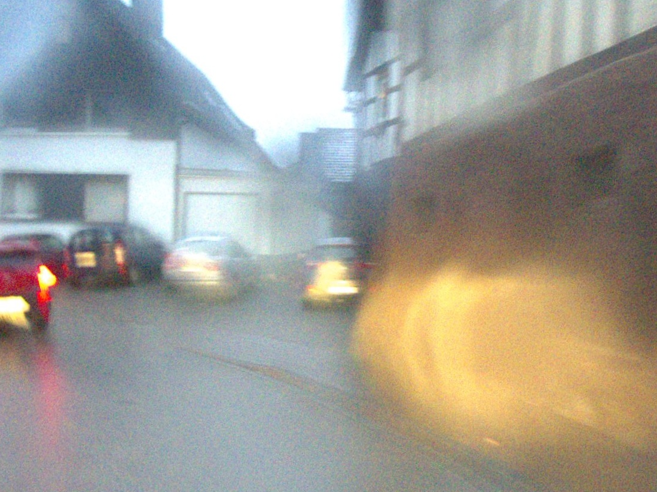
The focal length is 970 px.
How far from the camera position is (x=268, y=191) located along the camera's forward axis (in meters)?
28.5

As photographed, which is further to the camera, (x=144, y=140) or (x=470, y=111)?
(x=144, y=140)

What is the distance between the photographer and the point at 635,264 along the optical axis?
290 inches

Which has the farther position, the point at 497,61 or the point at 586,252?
the point at 497,61

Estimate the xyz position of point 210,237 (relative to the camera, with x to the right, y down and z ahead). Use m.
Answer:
(-2.90, -0.20, 23.64)

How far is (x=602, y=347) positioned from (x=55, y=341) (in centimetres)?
929

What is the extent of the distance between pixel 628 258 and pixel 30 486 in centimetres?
466

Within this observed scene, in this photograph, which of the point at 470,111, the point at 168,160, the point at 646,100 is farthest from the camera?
the point at 168,160

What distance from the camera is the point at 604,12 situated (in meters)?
7.92

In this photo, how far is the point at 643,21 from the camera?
24.1 feet

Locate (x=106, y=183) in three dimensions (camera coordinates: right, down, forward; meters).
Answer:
(-6.74, -1.82, 29.06)

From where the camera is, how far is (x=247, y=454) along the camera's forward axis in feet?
24.2

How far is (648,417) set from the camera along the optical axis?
277 inches

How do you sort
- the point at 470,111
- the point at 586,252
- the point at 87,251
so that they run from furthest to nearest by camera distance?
the point at 87,251 → the point at 470,111 → the point at 586,252

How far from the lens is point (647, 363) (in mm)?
7122

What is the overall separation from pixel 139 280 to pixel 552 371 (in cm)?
1729

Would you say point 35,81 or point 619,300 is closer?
point 619,300

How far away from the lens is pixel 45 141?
2923 centimetres

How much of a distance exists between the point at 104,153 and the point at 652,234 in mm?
23814

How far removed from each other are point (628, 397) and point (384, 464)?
75.2 inches

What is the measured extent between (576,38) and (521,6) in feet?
4.36

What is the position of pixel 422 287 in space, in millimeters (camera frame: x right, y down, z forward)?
(1168, 495, 12112)

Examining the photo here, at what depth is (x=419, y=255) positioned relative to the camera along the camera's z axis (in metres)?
12.2
